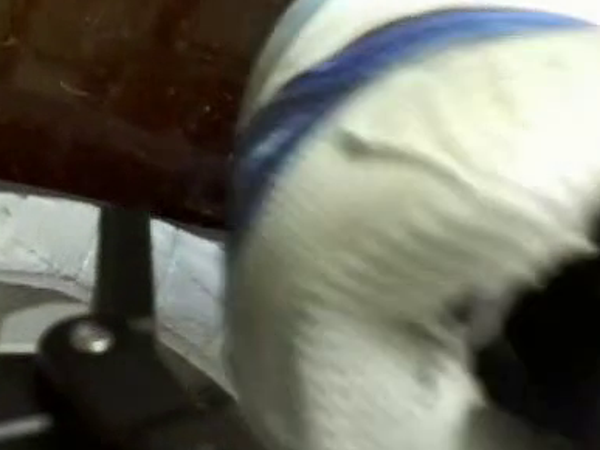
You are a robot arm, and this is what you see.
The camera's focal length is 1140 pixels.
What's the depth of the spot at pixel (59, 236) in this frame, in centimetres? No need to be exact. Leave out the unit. 27
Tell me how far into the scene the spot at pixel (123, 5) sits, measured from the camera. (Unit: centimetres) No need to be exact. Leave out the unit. 28
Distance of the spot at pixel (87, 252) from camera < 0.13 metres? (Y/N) N
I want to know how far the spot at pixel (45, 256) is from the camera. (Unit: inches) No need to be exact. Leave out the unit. 10
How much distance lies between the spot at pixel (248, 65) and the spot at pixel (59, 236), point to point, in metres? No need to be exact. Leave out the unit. 0.08
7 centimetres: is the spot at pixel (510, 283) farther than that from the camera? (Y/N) Y
